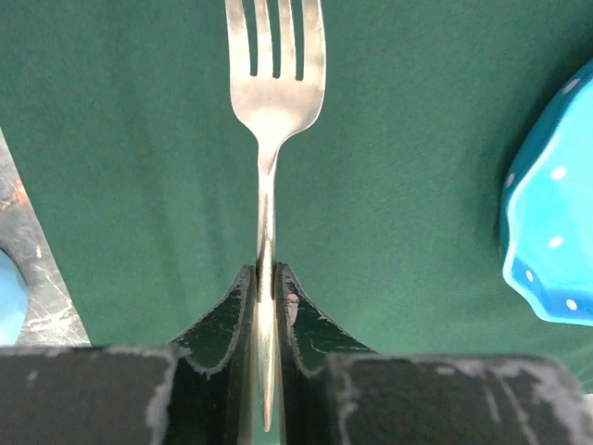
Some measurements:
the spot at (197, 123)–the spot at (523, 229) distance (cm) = 17.9
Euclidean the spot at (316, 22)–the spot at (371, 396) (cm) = 10.4
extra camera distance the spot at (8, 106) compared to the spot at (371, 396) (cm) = 11.8
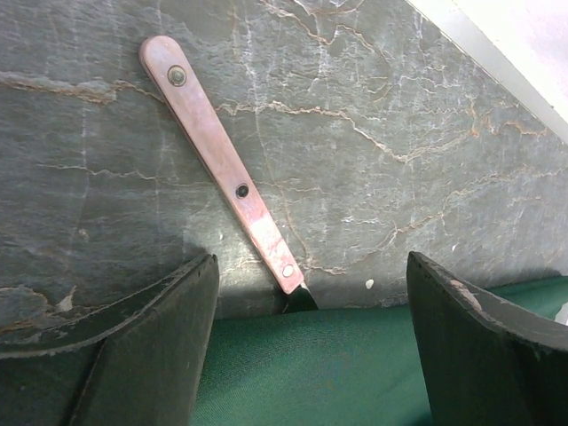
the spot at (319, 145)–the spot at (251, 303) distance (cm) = 7.8
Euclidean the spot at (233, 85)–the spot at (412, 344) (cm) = 19.7
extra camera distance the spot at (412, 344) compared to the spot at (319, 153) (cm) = 6.9
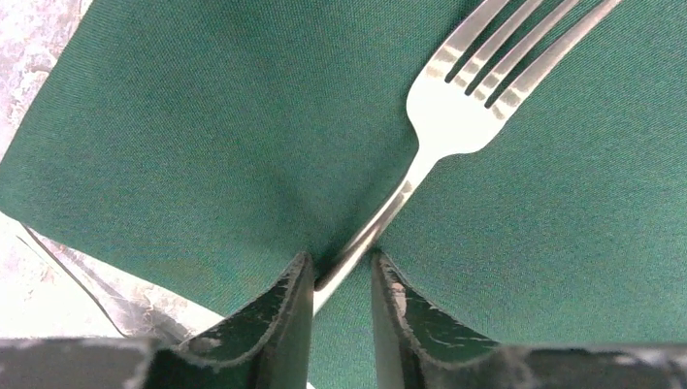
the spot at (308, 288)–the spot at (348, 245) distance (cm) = 2.5
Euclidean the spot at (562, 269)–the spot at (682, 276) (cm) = 3.6
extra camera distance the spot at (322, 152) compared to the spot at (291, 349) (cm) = 3.6
